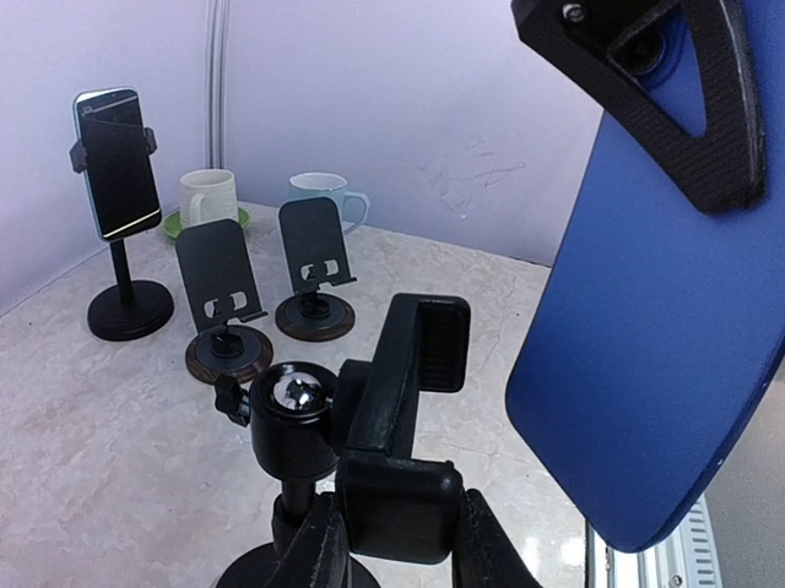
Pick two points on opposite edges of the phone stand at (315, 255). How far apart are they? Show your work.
Real size ≈ 15.5 cm
Edge pixels: (315, 199), (315, 341)
Size in the image = 341 - 199 = 142 px
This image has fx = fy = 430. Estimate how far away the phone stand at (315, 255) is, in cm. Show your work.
Distance from the camera = focal length × real size / size in the image = 430 × 15.5 / 142 = 46.9 cm
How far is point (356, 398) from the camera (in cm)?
10.5
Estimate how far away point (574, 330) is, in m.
0.110
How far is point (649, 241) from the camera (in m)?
0.089
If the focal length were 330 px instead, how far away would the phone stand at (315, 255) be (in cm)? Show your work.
Distance from the camera = focal length × real size / size in the image = 330 × 15.5 / 142 = 36.0 cm
